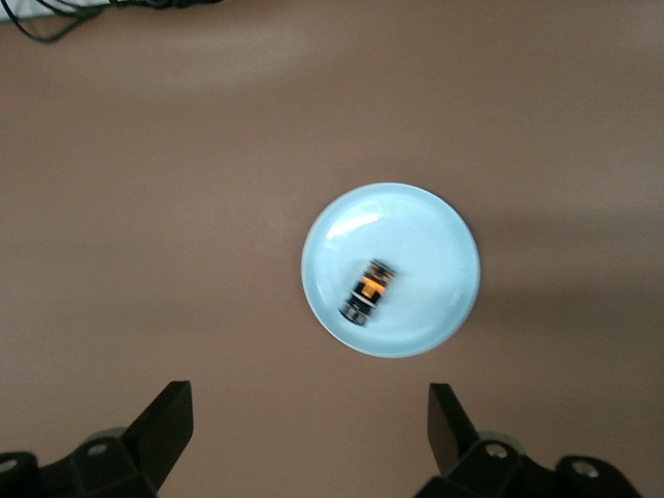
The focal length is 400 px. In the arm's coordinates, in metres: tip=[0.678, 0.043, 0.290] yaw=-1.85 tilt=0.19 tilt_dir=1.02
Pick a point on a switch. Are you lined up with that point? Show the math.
Switch: pixel (367, 291)
Where the gripper would land: (370, 303)
Error right in the image ~ -0.002 m
Error up in the image ~ 0.014 m
Image right, in the arm's axes = (cos(yaw), sin(yaw)) = (cos(-1.85), sin(-1.85)) = (-0.276, -0.961)
Image up, in the arm's axes = (-sin(yaw), cos(yaw)) = (0.961, -0.276)
Move = error right * image right + error up * image up = -0.002 * (-0.276, -0.961) + 0.014 * (0.961, -0.276) = (0.014, -0.002) m
Target = tip + move = (0.678, 0.043) + (0.014, -0.002) = (0.692, 0.041) m
Length of the move = sqrt(0.014**2 + (-0.002)**2) = 0.014 m
Lined up (within 0.02 m)? 0.014 < 0.02, so yes
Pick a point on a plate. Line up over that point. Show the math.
Plate: pixel (431, 239)
Where the gripper would land: (370, 303)
Error right in the image ~ 0.063 m
Error up in the image ~ 0.066 m
Image right, in the arm's axes = (cos(yaw), sin(yaw)) = (cos(-1.85), sin(-1.85)) = (-0.276, -0.961)
Image up, in the arm's axes = (-sin(yaw), cos(yaw)) = (0.961, -0.276)
Move = error right * image right + error up * image up = 0.063 * (-0.276, -0.961) + 0.066 * (0.961, -0.276) = (0.046, -0.079) m
Target = tip + move = (0.678, 0.043) + (0.046, -0.079) = (0.724, -0.036) m
Length of the move = sqrt(0.046**2 + (-0.079)**2) = 0.091 m
Lined up already (within 0.02 m)? 0.091 >= 0.02, so no
